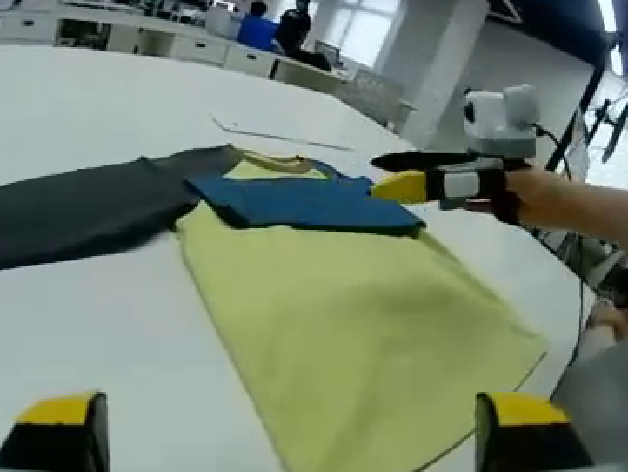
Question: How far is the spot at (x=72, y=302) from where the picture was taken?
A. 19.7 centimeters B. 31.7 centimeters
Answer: A

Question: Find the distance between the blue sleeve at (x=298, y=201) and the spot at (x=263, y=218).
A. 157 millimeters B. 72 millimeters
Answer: B

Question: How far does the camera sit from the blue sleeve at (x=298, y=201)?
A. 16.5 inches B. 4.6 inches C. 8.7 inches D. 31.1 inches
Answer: A

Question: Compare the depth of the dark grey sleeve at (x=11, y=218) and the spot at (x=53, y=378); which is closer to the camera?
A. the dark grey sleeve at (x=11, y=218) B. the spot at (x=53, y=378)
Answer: B

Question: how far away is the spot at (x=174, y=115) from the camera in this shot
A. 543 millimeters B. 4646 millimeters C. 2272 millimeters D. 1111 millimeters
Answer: A

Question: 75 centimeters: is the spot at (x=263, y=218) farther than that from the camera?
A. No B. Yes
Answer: A

